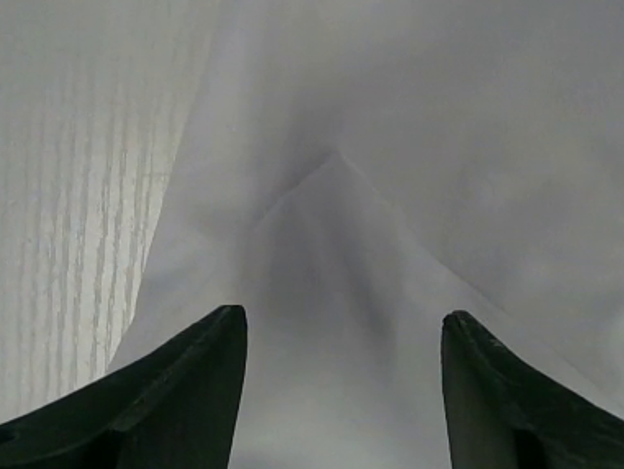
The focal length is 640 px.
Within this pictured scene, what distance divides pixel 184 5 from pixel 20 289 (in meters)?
0.09

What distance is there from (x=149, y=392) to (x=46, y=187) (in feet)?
0.32

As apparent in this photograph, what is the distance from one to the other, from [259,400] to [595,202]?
0.11 metres

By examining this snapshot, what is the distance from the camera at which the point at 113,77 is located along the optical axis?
0.548 feet

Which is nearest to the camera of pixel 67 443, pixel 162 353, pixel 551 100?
pixel 67 443

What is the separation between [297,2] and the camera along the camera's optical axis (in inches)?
6.35

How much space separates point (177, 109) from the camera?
0.17 m

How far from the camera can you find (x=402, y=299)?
0.582ft

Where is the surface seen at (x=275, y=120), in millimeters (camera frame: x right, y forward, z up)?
(-9, 167, 29)

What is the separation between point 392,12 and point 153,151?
0.07 metres

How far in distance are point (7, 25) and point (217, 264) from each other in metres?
0.08

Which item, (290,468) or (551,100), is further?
(290,468)

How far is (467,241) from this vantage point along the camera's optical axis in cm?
17.4

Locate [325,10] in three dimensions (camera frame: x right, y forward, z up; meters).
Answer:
(0.004, 0.161, 0.056)

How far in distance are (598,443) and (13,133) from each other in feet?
0.51

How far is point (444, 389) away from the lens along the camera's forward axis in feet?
0.46

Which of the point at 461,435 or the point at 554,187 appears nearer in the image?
the point at 461,435

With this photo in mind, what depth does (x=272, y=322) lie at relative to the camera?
0.588ft

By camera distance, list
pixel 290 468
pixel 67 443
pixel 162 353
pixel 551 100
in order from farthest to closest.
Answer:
1. pixel 290 468
2. pixel 551 100
3. pixel 162 353
4. pixel 67 443

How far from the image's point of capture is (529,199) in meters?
0.17

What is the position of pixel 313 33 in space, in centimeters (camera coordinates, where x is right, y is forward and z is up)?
(0.1, 16.3, 5.0)

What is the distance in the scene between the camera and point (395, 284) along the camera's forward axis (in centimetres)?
17.7

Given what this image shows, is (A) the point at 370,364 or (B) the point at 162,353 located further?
(A) the point at 370,364
